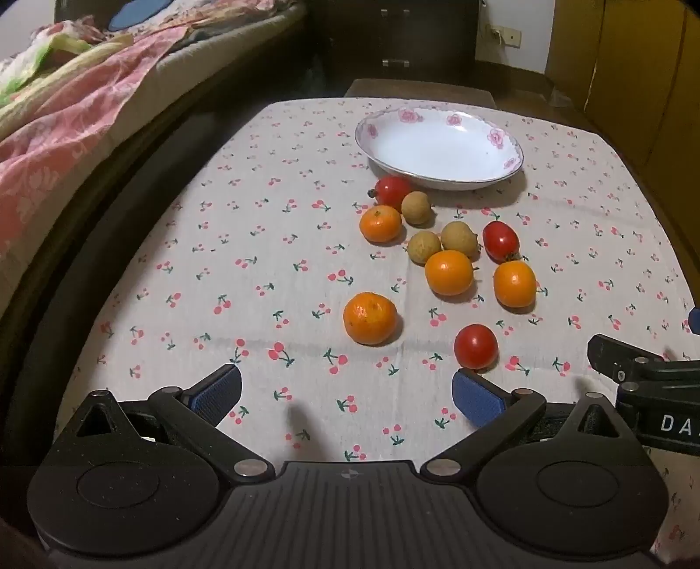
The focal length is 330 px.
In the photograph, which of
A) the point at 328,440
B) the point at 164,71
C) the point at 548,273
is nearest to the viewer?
the point at 328,440

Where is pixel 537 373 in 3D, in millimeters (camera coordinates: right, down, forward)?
(129, 54, 193)

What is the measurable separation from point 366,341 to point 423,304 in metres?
0.055

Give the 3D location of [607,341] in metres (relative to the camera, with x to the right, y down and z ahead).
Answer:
(0.128, 0.023, 0.124)

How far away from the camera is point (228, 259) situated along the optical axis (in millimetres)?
268

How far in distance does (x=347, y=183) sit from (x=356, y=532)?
31.6 cm

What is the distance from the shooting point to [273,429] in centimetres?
18.6

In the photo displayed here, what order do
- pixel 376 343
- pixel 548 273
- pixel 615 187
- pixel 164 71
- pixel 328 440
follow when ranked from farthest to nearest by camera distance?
pixel 615 187
pixel 164 71
pixel 548 273
pixel 376 343
pixel 328 440

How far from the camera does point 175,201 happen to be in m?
0.322

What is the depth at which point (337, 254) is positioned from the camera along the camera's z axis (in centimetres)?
26.5

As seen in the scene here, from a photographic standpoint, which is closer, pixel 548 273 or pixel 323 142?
pixel 548 273

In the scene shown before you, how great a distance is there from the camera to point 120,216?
0.268m

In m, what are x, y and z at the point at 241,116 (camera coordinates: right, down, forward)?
(-0.194, -0.323, 0.505)

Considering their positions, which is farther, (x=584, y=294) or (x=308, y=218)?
(x=308, y=218)

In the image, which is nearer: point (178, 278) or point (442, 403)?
point (442, 403)

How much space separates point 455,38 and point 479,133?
0.833 m

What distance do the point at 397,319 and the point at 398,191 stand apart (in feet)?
0.395

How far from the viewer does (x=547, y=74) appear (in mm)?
1067

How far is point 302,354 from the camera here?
215mm

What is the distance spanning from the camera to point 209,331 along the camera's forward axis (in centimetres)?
22.7

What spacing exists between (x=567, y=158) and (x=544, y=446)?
0.447 metres

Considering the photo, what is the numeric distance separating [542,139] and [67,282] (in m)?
0.596

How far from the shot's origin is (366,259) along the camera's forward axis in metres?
0.261
